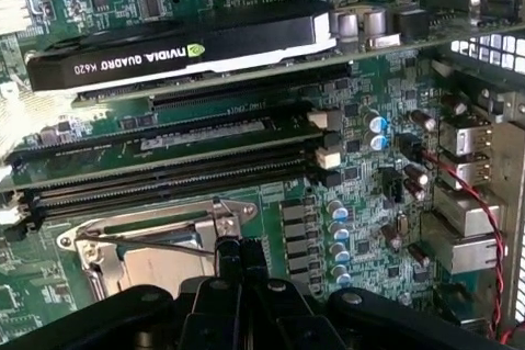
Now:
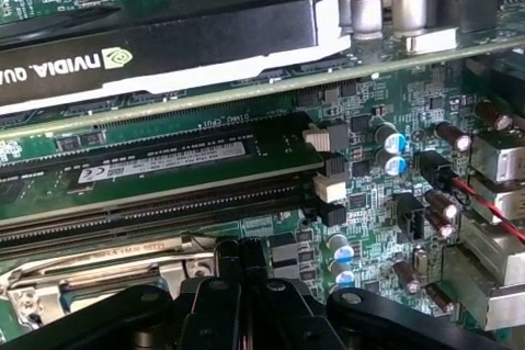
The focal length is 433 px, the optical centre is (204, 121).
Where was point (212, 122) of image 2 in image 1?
[237, 108]
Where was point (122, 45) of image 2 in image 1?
[199, 42]
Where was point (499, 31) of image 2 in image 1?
[429, 35]
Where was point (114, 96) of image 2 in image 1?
[191, 73]
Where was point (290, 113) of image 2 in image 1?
[298, 102]
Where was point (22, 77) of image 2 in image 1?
[138, 61]
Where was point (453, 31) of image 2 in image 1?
[398, 35]
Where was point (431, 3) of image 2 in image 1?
[389, 19]
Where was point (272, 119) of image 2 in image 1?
[283, 106]
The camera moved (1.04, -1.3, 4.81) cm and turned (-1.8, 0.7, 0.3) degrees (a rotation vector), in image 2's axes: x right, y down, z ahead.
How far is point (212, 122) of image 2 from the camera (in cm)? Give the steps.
Same point in image 1: (237, 108)
Lens distortion: small
Without the rotation = (237, 108) rotated by (1.8, -0.7, -0.3) degrees = (232, 94)
Parallax in y = 94 - 122 = -28 px
Pixels from centre = 94 - 121 = -27 px
Depth = (focal length * move down - pixels from centre * move ahead) / parallax = (433 * (-1.3) - (-27) * 4.81) / (-28) = (-562.9 - (-129.87)) / (-28) = -433.03 / (-28) = 15.5 cm
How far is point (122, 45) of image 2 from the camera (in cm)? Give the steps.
Same point in image 1: (199, 42)
Lens distortion: small
Without the rotation = (199, 42) rotated by (1.8, -0.7, -0.3) degrees = (193, 28)
Parallax in x = 193 - 122 = 71 px
Pixels from centre = 193 - 204 = -11 px
Depth = (focal length * move right - pixels from centre * move ahead) / parallax = (433 * 1.04 - (-11) * 4.81) / 71 = (450.32 - (-52.91)) / 71 = 503.23 / 71 = 7.1 cm
